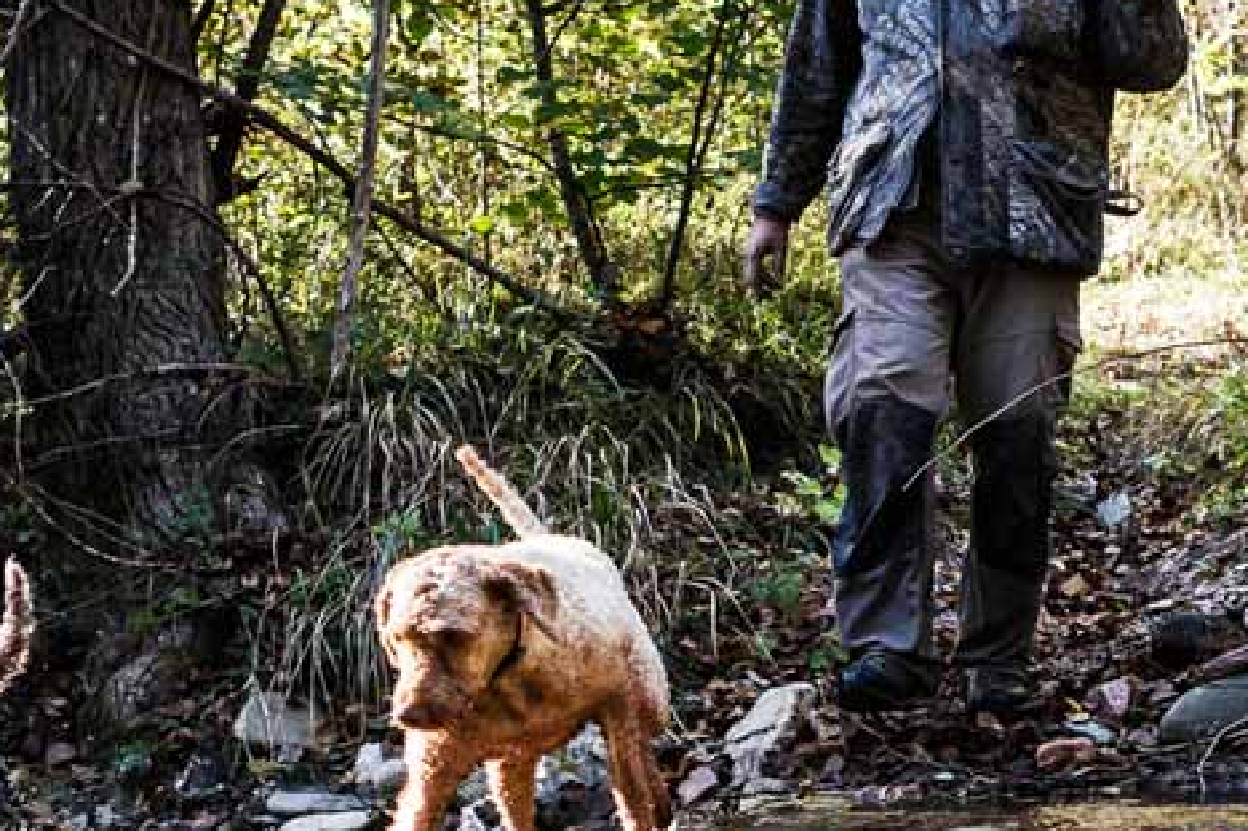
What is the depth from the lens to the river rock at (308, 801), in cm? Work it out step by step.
Opposite edges: (262, 803), (366, 803)
True size parallel to the image plane ≈ 38.1 cm
Apparent size = 366 - 262 = 104 px
Focal length ≈ 1970 px
Distance from the camera = focal length · true size / apparent size = 1970 · 38.1 / 104 = 721.7 cm
